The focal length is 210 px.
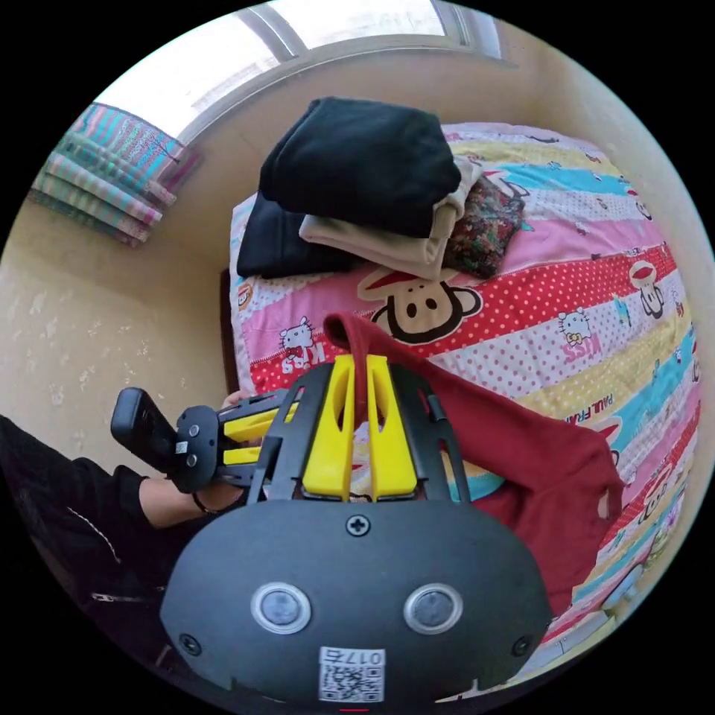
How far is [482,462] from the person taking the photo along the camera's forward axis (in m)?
0.272

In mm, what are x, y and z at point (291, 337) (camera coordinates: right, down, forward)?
(-133, -54, 398)

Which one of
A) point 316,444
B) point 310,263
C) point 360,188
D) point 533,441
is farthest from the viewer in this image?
point 310,263

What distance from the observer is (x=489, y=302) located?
303 millimetres

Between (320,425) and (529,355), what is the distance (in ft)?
1.175

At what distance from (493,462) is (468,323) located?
0.746 ft

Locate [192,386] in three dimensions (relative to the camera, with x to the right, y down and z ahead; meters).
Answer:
(-0.885, 0.117, 0.898)

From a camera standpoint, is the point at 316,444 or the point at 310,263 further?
the point at 310,263

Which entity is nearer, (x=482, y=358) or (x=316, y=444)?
(x=316, y=444)

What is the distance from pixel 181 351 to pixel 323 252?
1046mm

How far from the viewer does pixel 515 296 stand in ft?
0.947

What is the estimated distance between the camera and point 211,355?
43.28 inches

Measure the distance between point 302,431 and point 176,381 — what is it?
1.155 m

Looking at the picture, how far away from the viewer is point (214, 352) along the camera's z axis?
112.4 centimetres

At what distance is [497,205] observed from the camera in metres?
0.282

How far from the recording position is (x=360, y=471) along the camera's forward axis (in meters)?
0.341

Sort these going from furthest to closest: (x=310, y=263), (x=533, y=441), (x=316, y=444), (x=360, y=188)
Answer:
(x=310, y=263) > (x=533, y=441) > (x=360, y=188) > (x=316, y=444)

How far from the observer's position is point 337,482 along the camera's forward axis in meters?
0.061

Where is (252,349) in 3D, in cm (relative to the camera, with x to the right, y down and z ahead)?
(-23.3, -3.3, 42.1)

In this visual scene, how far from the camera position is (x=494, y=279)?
0.304 metres

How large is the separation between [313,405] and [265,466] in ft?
0.104

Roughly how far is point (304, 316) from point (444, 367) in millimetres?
275

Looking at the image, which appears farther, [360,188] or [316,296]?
[316,296]
